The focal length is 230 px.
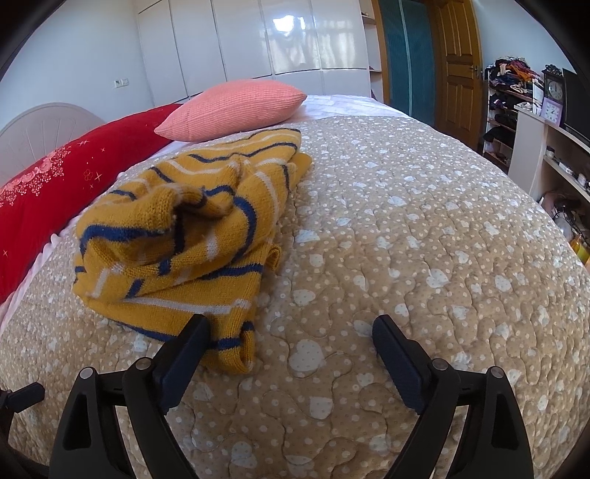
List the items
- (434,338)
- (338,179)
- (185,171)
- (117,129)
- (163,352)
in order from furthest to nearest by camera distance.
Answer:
1. (117,129)
2. (338,179)
3. (185,171)
4. (434,338)
5. (163,352)

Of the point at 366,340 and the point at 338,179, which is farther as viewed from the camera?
the point at 338,179

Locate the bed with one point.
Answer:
[424,258]

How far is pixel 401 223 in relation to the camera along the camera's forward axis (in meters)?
0.17

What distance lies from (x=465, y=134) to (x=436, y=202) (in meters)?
2.67

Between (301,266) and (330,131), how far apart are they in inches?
14.24

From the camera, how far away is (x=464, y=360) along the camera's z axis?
0.08 metres

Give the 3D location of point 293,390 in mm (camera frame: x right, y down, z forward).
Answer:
(1, 66, 95)

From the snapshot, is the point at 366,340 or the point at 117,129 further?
the point at 117,129

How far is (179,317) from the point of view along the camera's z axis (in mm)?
114

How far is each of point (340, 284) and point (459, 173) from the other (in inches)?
9.46

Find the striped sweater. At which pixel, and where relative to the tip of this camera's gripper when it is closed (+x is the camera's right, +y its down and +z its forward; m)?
(184, 235), offset (-0.051, -0.045, -0.031)

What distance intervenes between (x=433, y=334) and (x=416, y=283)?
0.120 ft

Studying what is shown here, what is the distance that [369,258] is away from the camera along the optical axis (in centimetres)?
15.2

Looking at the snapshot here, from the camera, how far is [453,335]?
0.316 ft

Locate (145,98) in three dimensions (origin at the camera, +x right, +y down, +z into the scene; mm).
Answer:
(-1492, -1587, 1541)

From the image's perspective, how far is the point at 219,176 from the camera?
132 mm

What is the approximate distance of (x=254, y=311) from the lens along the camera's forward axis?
12.8 cm

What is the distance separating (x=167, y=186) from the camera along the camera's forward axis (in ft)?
0.23
